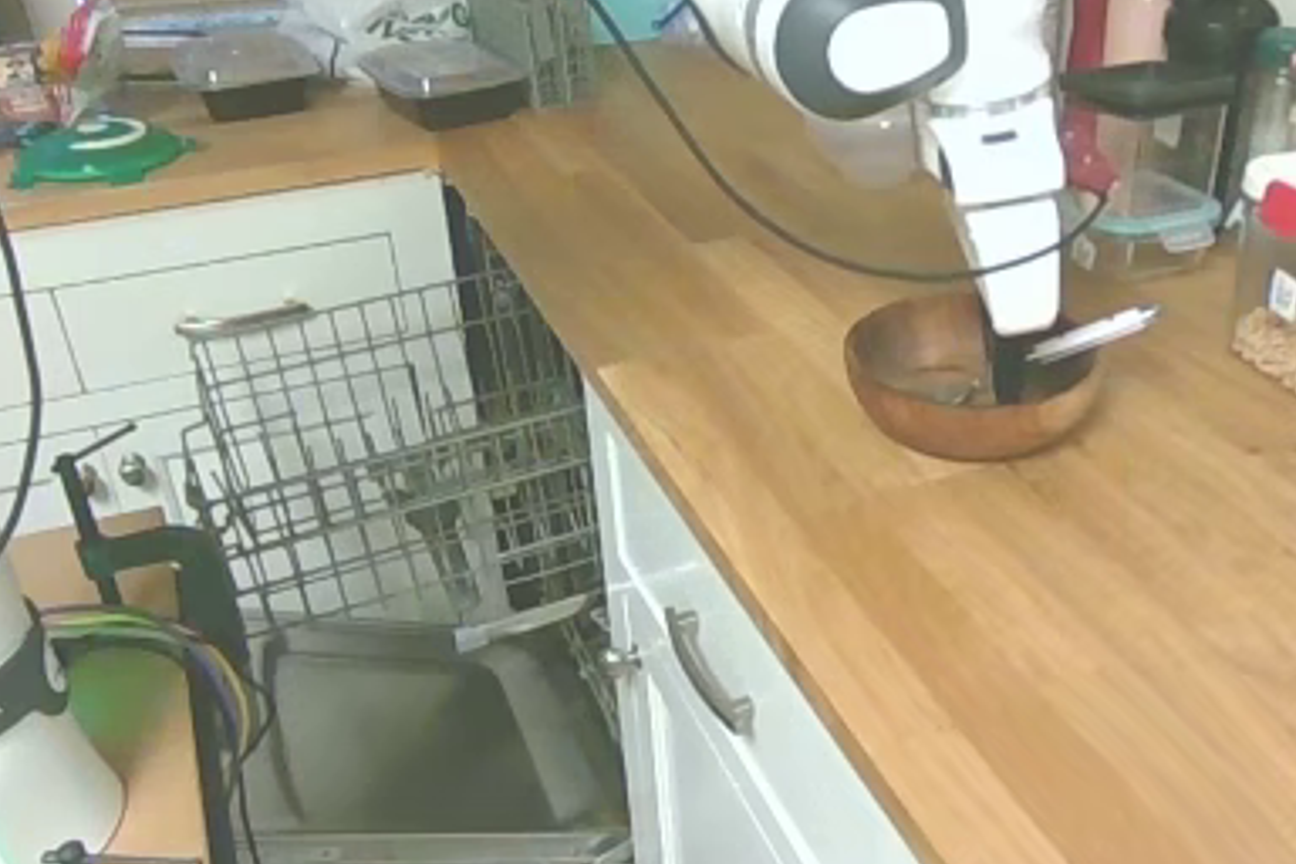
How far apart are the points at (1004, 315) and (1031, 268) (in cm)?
3.2
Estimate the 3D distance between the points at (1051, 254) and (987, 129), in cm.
8.3
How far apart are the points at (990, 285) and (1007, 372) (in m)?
0.132
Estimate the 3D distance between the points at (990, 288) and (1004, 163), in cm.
7.1
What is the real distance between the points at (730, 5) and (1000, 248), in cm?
21.3
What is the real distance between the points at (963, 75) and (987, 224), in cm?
8.6
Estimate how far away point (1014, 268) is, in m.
0.749
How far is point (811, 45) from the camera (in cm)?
69.5
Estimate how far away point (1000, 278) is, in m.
0.751
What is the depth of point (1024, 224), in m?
0.743
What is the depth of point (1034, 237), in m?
0.744
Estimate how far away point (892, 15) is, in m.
0.696
